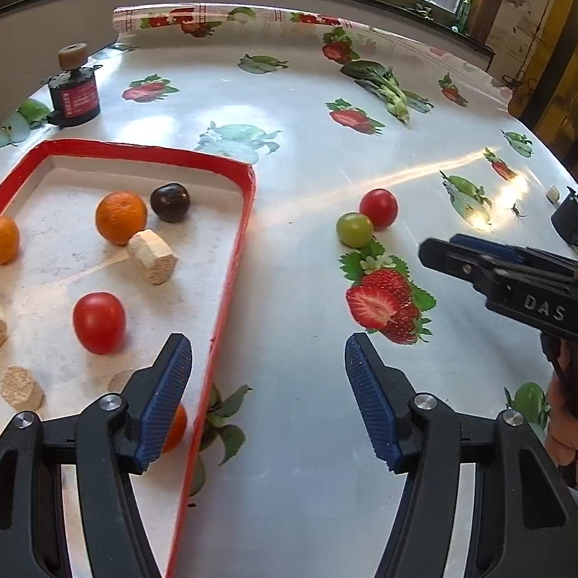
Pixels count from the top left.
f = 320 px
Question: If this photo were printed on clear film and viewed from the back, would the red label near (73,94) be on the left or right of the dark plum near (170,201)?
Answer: right

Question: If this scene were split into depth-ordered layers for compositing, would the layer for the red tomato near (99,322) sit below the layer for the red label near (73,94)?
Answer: no

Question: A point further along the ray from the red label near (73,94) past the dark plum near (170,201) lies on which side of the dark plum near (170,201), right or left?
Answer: right

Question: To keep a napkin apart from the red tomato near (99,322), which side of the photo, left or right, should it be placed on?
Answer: right

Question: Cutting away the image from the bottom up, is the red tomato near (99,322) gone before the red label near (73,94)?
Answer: yes

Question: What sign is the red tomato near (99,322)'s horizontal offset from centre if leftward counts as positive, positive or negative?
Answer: positive

